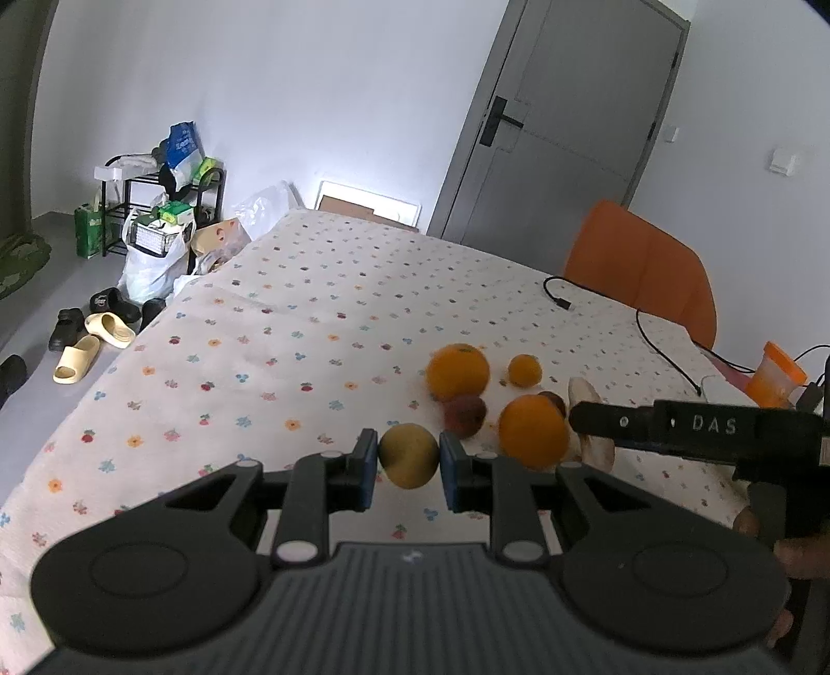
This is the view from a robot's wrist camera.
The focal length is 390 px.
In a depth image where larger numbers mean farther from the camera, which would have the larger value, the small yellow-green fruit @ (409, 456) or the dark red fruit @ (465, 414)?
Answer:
the dark red fruit
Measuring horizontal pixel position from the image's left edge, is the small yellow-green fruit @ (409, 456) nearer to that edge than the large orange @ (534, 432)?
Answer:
yes
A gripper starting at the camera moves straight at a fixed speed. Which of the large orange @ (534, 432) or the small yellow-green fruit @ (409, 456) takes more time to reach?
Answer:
the large orange
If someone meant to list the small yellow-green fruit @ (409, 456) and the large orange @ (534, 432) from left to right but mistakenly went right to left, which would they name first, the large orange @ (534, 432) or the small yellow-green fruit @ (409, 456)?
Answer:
the large orange
